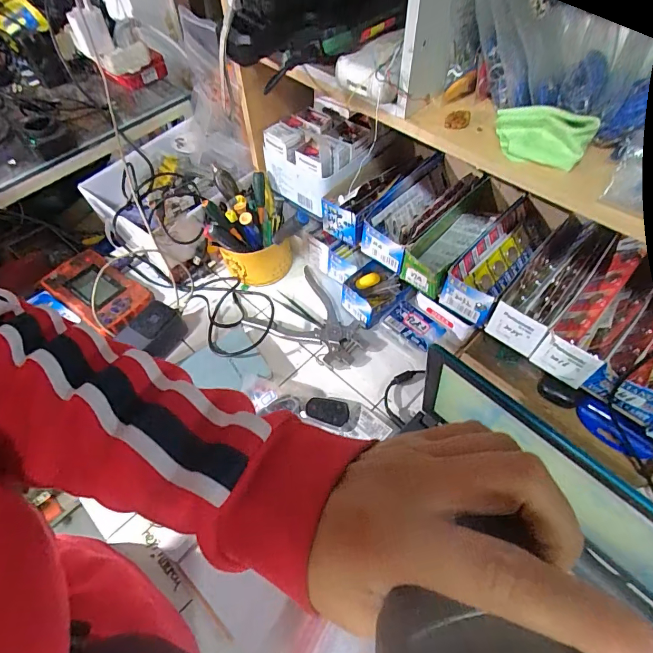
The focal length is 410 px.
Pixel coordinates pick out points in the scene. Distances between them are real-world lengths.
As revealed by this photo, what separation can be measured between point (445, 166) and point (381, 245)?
164 millimetres

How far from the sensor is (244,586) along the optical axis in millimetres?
435

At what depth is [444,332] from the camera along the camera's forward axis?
1.947 feet

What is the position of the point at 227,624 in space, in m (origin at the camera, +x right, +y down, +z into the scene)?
(-0.102, 0.309, 0.424)

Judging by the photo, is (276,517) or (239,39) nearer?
(276,517)

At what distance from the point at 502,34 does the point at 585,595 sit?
44.0 centimetres

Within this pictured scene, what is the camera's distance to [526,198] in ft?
1.804

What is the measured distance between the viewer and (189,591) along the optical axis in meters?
0.439

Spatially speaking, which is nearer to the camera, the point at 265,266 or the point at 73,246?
the point at 265,266

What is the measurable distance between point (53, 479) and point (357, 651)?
1.090 feet

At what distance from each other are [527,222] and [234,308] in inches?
17.72

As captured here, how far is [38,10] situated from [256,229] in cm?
57.0

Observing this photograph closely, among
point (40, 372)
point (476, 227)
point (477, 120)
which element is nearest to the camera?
point (40, 372)

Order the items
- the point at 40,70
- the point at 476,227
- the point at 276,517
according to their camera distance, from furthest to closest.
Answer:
1. the point at 40,70
2. the point at 476,227
3. the point at 276,517

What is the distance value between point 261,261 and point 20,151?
398mm

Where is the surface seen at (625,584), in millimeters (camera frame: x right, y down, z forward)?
(317, 273, 433)

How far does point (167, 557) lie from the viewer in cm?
44.9

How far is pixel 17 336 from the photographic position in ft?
0.712

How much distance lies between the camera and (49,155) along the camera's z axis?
24.66 inches

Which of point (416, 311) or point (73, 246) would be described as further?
point (73, 246)

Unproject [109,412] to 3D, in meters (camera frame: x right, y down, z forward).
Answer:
(-0.104, 0.041, 0.197)

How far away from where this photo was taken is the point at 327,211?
0.561 metres

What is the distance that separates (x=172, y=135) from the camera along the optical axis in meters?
0.731
